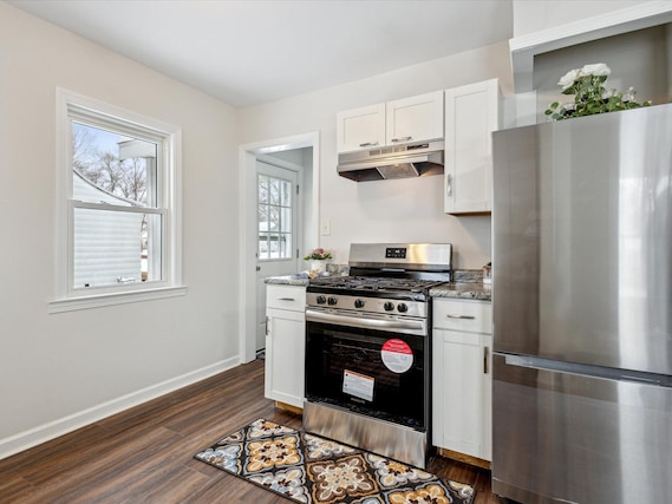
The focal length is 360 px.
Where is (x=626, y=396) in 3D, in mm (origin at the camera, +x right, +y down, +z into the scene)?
(1110, 550, 1360)

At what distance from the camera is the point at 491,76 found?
2.46m

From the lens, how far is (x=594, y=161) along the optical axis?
1417 millimetres

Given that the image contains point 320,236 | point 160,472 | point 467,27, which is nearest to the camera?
point 160,472

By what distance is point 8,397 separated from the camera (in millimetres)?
2083

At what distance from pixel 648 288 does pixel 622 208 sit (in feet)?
1.03

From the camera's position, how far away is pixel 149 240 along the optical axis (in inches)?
117

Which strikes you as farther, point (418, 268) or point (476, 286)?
point (418, 268)

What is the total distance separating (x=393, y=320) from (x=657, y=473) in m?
1.19

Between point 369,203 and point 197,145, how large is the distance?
1.64 metres

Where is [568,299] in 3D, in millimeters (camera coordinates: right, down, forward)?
(952, 193, 1460)

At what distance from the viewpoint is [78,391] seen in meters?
2.40

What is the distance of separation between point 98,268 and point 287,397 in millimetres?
1628

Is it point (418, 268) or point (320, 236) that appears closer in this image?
point (418, 268)

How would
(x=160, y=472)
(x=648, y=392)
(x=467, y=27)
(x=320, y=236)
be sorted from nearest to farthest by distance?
(x=648, y=392) < (x=160, y=472) < (x=467, y=27) < (x=320, y=236)

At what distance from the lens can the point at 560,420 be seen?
4.87 feet

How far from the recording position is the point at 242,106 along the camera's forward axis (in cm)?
360

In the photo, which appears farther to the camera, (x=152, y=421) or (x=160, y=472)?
(x=152, y=421)

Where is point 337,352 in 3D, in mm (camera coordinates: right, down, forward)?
(8, 618, 2211)

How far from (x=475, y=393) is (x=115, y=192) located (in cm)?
277

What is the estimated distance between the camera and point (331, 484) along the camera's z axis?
178 centimetres

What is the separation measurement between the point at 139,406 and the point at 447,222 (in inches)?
104

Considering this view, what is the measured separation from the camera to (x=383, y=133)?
8.16ft
